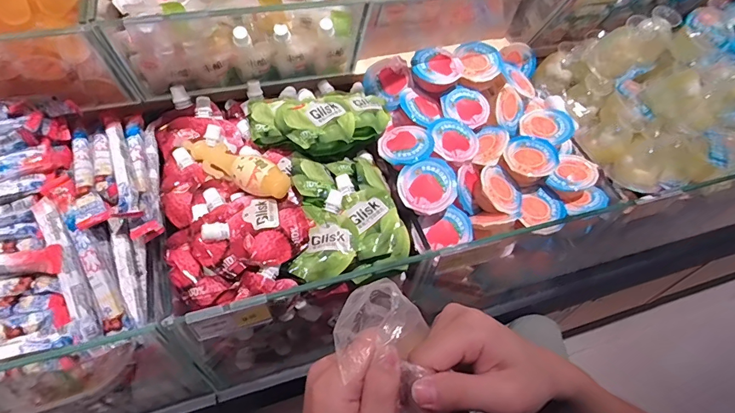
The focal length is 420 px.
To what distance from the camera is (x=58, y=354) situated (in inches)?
16.33

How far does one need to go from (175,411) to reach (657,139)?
32.52 inches

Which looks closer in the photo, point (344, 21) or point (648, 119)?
point (344, 21)

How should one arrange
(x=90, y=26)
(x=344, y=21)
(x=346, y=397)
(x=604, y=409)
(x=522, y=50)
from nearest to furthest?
(x=346, y=397) → (x=604, y=409) → (x=90, y=26) → (x=344, y=21) → (x=522, y=50)

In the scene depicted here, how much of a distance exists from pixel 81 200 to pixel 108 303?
0.114 metres

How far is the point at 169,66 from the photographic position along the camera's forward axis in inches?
20.27

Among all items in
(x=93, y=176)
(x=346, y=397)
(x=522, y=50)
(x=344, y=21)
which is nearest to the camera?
(x=346, y=397)

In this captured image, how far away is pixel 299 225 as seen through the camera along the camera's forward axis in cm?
48.5

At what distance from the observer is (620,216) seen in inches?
24.38

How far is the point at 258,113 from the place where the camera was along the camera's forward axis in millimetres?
558

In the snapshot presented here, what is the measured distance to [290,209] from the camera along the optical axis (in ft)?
1.641

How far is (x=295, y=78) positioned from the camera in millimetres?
601

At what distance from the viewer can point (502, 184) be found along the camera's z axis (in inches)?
22.53

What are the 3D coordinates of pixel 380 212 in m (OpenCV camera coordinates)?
(0.016, 0.007, 0.508)

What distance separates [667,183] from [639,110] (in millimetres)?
124

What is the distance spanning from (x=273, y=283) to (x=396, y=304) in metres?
0.231

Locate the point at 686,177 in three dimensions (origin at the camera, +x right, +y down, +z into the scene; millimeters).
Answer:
(500, -46, 651)

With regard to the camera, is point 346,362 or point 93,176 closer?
point 346,362

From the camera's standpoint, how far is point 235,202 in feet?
1.648

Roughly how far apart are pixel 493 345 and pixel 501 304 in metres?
0.563

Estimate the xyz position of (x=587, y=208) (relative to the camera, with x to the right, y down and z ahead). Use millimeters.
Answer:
(310, 3, 586)

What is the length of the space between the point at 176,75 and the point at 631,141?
655 mm
